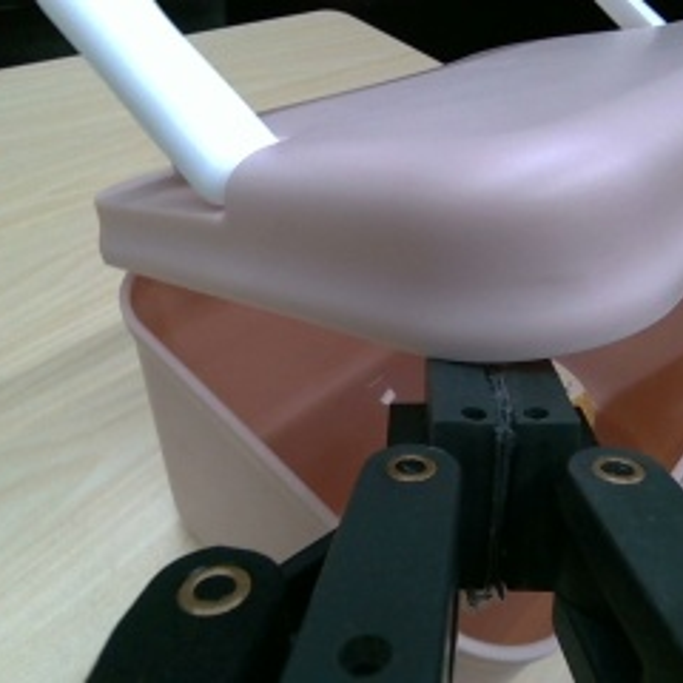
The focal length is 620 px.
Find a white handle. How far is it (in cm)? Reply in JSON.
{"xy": [186, 106], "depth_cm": 12.4}
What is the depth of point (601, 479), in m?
0.07
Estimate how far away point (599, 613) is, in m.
0.07
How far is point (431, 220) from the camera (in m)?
0.09
